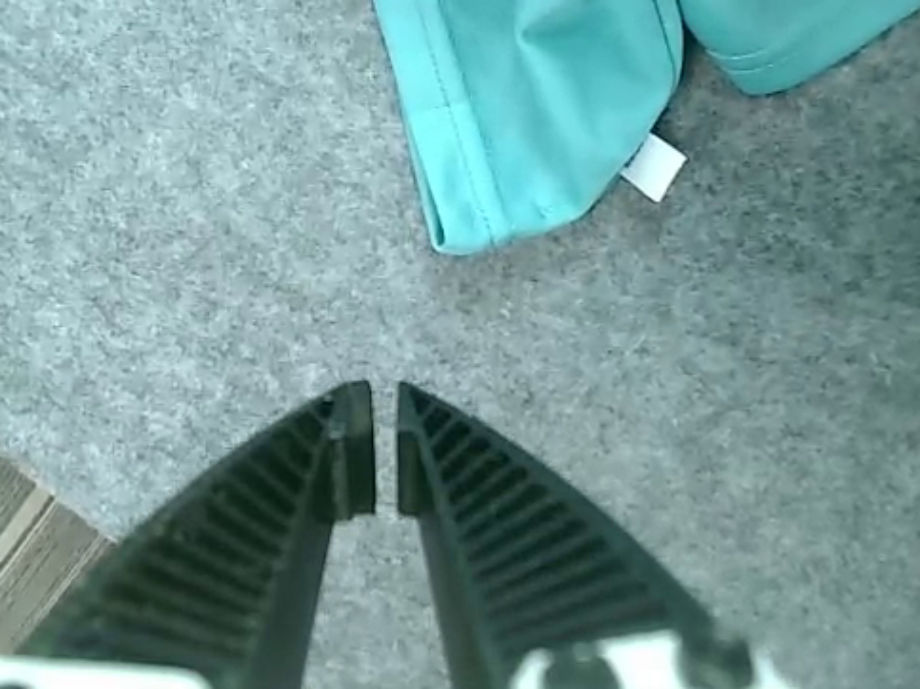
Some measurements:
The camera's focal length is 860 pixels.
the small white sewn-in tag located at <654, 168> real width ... 1.2 centimetres
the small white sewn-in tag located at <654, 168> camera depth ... 22.0 centimetres
